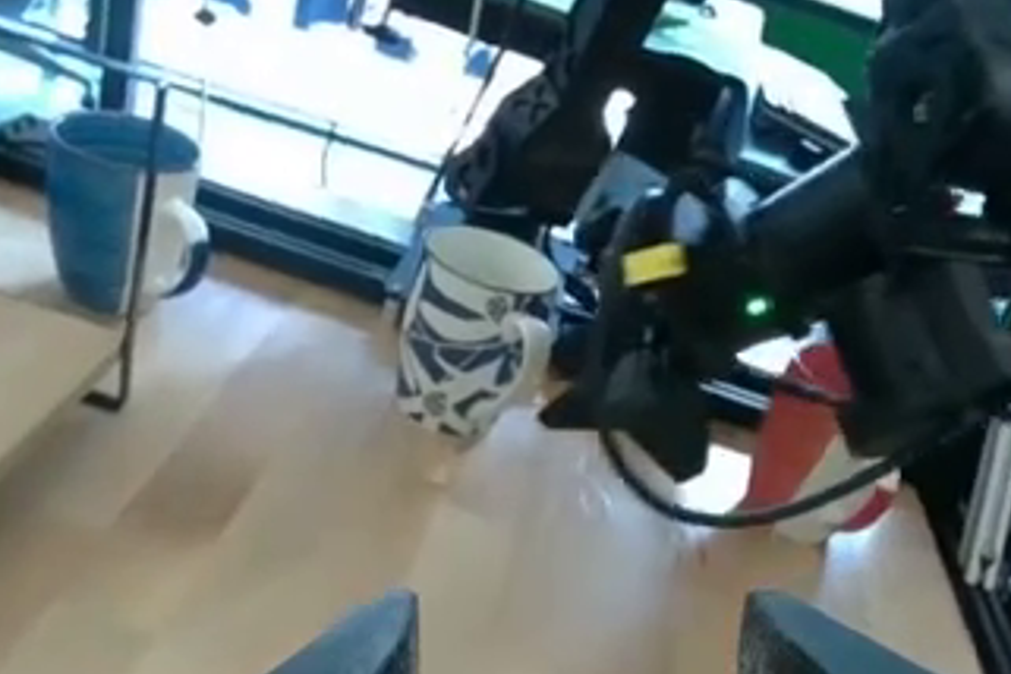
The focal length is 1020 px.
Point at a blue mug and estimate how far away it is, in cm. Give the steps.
Location: (99, 155)
Opposite edges: (52, 217), (189, 202)
Span in the image = sqrt((189 - 52)^2 + (217 - 202)^2) = 138 px
Actual span: about 8.3 cm
Distance from the camera = focal length * actual span / span in the image = 1020 * 8.3 / 138 = 61.3 cm
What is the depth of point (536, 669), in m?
0.49
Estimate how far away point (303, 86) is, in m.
3.26
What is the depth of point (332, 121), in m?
3.29
